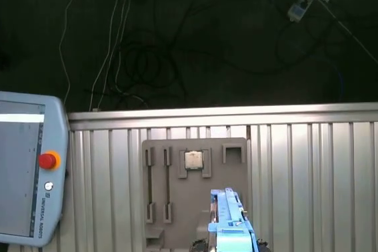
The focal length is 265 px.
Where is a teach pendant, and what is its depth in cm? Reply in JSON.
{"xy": [23, 174], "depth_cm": 51.0}
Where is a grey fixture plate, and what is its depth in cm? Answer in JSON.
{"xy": [171, 187], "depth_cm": 52.1}
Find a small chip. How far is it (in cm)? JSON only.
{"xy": [193, 160], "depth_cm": 50.6}
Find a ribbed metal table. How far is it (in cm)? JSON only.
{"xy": [330, 187], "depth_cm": 51.3}
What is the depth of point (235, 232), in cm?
13.6
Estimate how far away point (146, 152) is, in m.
0.503
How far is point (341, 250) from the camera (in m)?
0.513
